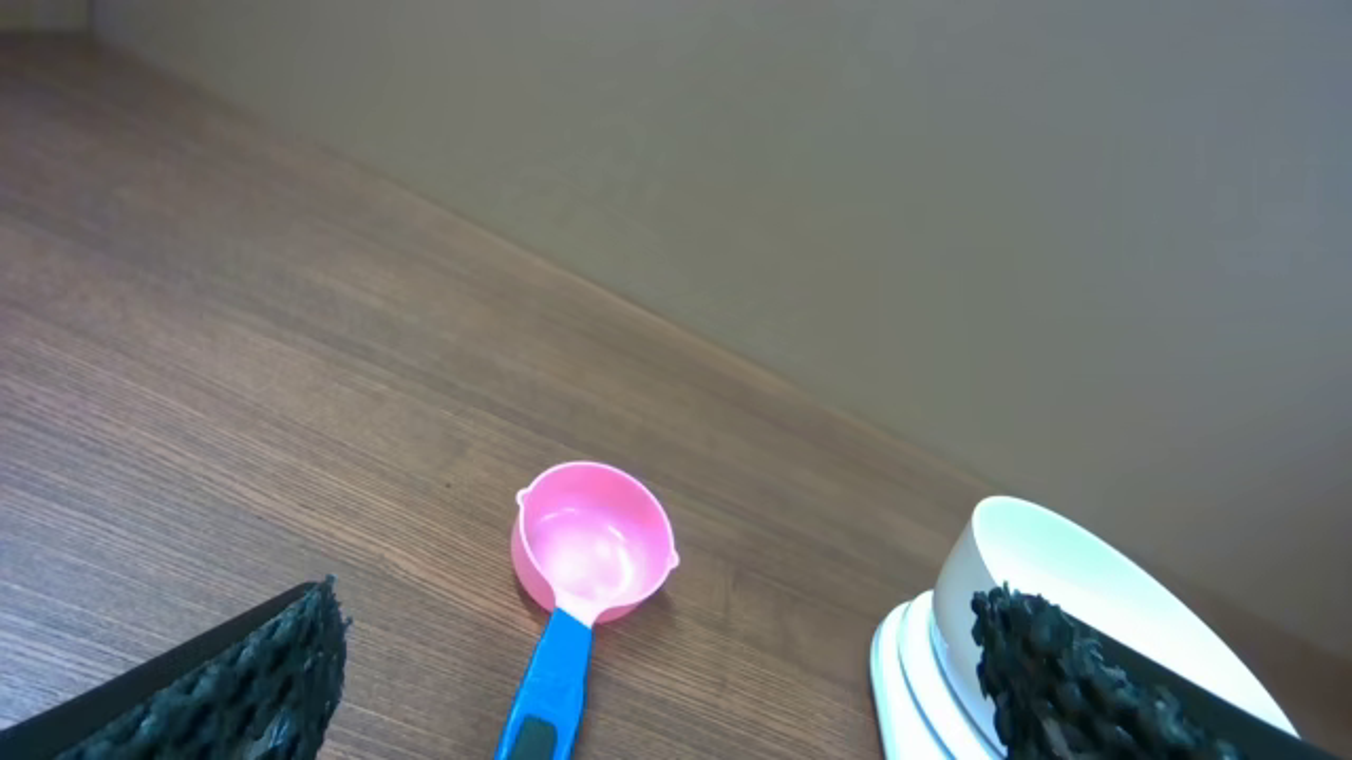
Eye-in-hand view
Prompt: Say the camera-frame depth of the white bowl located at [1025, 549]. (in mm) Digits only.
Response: 387

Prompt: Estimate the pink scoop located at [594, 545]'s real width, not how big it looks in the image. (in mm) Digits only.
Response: 74

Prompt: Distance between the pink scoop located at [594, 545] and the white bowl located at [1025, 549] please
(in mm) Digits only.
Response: 245

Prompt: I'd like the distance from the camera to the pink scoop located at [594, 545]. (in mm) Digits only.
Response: 334

